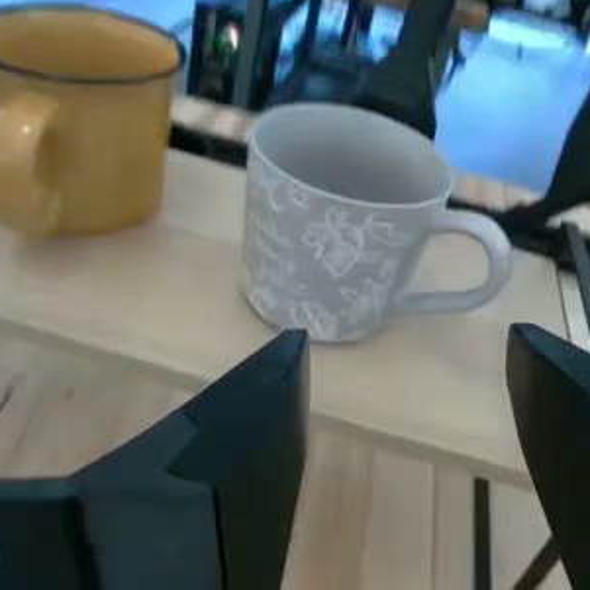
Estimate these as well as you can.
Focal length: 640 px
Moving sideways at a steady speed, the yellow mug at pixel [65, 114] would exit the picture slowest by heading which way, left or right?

right

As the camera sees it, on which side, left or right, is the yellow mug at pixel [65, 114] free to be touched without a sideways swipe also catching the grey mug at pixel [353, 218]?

left

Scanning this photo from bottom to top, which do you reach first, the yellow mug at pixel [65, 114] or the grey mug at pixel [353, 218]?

the grey mug

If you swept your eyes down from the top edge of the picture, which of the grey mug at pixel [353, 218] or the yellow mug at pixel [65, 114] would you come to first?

the yellow mug

